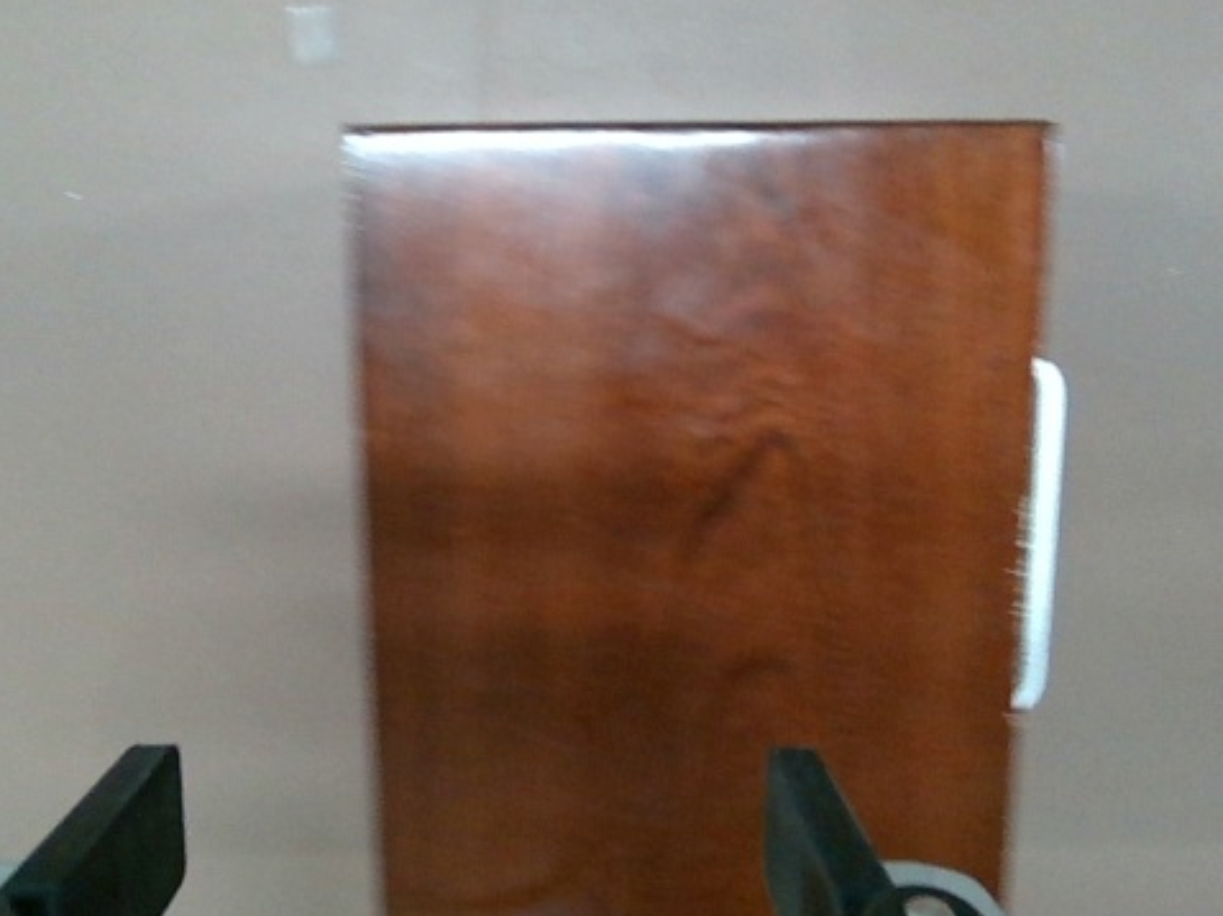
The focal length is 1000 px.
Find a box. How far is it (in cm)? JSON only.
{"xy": [697, 541], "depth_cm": 37.7}
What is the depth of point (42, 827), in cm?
61.9
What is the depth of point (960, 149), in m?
0.357
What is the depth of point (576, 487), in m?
0.374
